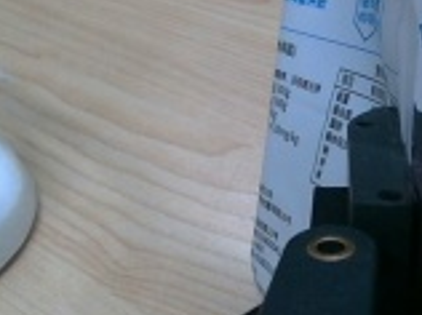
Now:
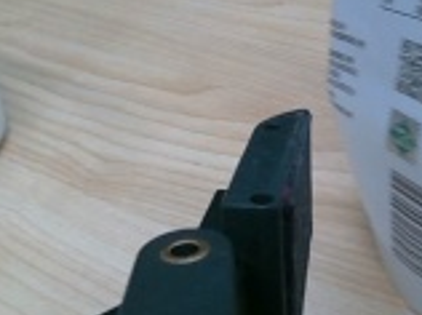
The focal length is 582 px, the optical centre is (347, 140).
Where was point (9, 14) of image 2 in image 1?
[39, 40]
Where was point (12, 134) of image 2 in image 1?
[43, 212]
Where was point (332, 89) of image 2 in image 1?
hidden
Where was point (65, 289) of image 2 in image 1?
out of view
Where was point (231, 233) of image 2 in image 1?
on the gripper
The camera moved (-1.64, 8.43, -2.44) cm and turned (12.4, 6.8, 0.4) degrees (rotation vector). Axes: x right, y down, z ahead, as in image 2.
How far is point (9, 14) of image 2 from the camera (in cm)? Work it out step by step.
Same point in image 1: (39, 40)
Lens distortion: small
Corrected for the turn = (39, 40) rotated by (-12.4, -6.8, -0.4) degrees = (-51, 167)
Shift in y = 167 - 14 = 153 px
Pixels from centre = 167 - 140 = 27 px
Depth = (focal length * move down - pixels from centre * move ahead) / shift = (582 * 8.43 - 27 * (-2.44)) / 153 = (4906.26 - (-65.88)) / 153 = 4972.14 / 153 = 32.5 cm
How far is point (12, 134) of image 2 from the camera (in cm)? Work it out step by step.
Same point in image 1: (43, 212)
Lens distortion: small
Corrected for the turn = (43, 212) rotated by (-12.4, -6.8, -0.4) degrees = (-71, 359)
Shift in y = 359 - 134 = 225 px
Pixels from centre = 359 - 140 = 219 px
Depth = (focal length * move down - pixels from centre * move ahead) / shift = (582 * 8.43 - 219 * (-2.44)) / 225 = (4906.26 - (-534.36)) / 225 = 5440.62 / 225 = 24.2 cm
